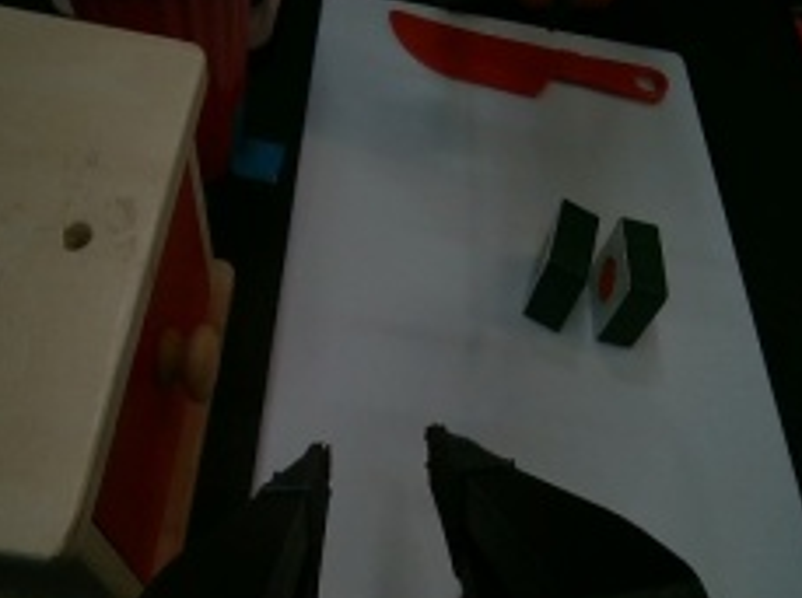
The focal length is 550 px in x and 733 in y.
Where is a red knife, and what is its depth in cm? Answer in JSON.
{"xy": [523, 61], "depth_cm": 38.9}
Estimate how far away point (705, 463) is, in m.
0.285
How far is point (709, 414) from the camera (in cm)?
29.7
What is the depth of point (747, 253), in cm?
34.7
